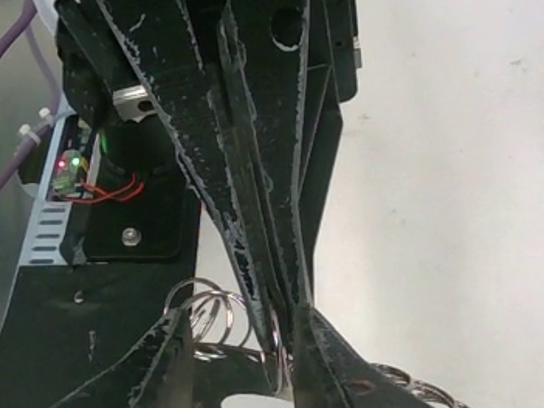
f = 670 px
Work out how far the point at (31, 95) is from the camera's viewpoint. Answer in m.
Roughly 0.580 meters
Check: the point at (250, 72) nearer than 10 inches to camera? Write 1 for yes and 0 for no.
1
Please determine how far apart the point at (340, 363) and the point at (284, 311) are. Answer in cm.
Roughly 7.5 centimeters
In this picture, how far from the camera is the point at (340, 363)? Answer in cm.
Roughly 10.5 centimeters
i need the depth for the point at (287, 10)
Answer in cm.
Roughly 15.8 centimeters
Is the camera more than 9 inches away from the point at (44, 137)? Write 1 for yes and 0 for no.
1
